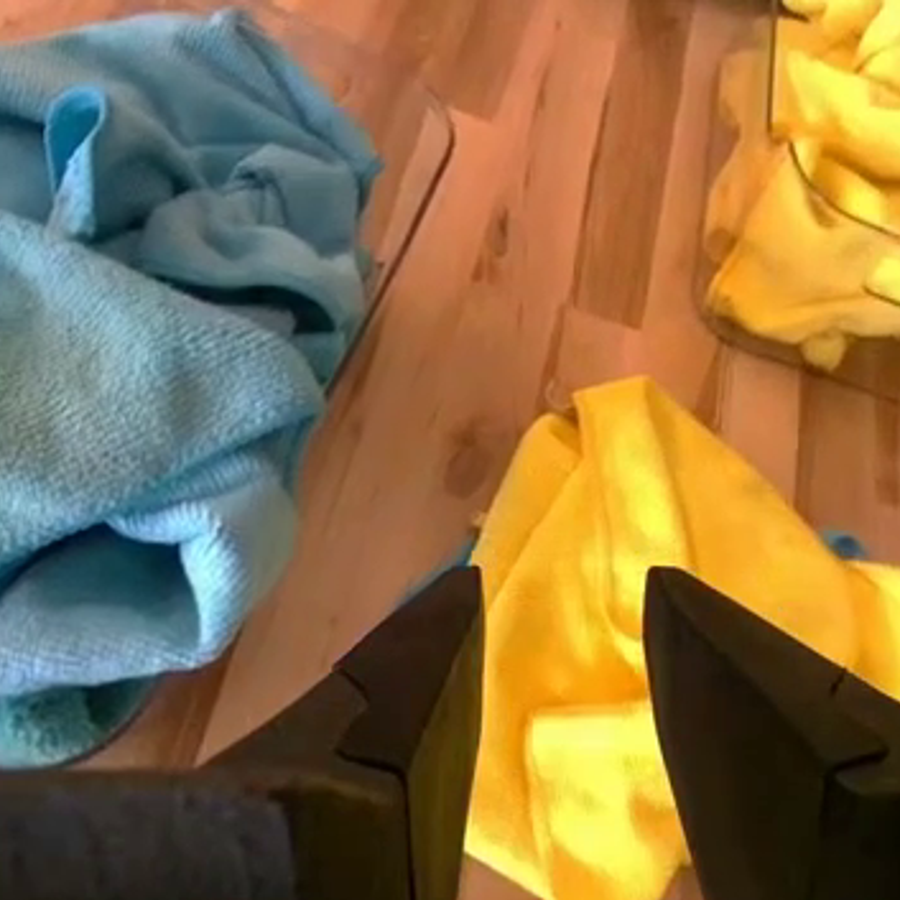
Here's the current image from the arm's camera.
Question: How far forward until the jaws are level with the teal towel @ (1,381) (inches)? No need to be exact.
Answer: 4

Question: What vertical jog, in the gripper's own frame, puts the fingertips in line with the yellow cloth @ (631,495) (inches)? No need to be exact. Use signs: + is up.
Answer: -3

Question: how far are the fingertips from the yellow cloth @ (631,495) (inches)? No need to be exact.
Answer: 9

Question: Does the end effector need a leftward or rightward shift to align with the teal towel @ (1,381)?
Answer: left

